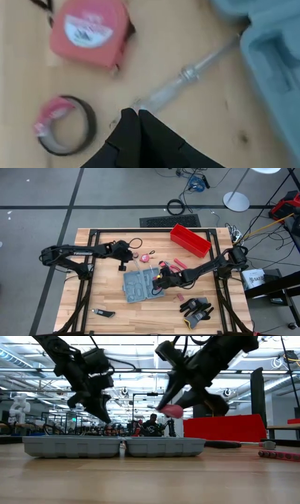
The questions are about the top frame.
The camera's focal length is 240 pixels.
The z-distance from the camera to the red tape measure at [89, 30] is 173 millimeters.
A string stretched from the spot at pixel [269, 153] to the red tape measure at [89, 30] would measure 147 millimeters.
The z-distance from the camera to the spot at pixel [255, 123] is 168 millimeters.
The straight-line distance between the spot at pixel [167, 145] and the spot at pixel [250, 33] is 113 millimeters.
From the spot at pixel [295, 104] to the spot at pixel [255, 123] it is 26 millimeters.
